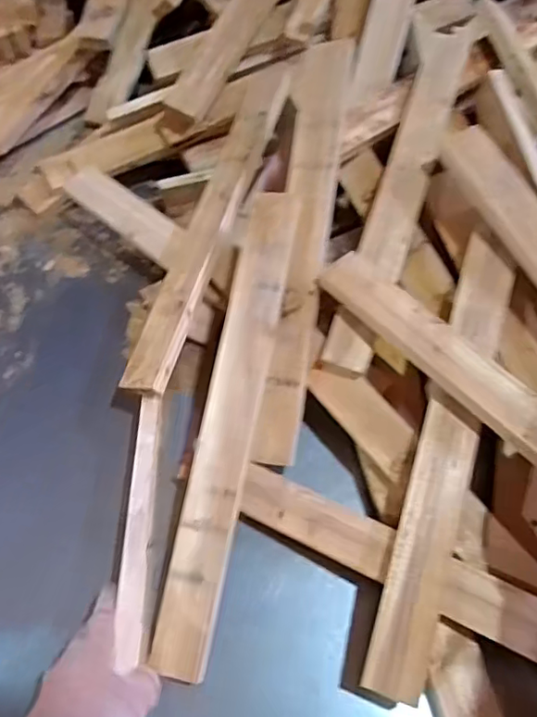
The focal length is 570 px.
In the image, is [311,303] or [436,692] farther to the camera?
[311,303]

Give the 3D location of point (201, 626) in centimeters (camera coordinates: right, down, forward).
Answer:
(-6.0, 24.0, 51.5)

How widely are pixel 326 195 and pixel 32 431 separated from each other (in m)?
0.431

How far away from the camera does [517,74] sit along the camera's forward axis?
0.751 metres

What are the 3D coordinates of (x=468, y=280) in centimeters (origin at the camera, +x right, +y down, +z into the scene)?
(21.3, -8.3, 60.9)

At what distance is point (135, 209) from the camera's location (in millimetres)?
762

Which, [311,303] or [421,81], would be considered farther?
[421,81]

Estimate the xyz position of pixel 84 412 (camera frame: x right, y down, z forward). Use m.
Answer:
(-0.215, 0.063, 0.672)

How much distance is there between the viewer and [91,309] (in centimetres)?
75.3

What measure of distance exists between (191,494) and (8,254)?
479mm

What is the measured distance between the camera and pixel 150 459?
0.593m

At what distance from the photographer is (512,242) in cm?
60.7

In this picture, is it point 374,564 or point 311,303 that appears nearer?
point 374,564

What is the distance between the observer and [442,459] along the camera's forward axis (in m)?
0.551

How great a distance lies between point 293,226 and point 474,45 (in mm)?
429

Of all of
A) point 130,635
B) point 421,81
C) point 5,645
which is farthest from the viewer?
point 421,81

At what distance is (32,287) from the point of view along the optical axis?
78.0 centimetres

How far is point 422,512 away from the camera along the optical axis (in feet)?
1.745

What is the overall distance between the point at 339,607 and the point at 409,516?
121 mm

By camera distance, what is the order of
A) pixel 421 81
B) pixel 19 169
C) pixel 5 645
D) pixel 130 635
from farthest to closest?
pixel 19 169 > pixel 421 81 > pixel 5 645 > pixel 130 635

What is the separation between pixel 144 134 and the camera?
82.9 centimetres

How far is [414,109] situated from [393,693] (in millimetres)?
637

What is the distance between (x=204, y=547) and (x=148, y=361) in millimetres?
212
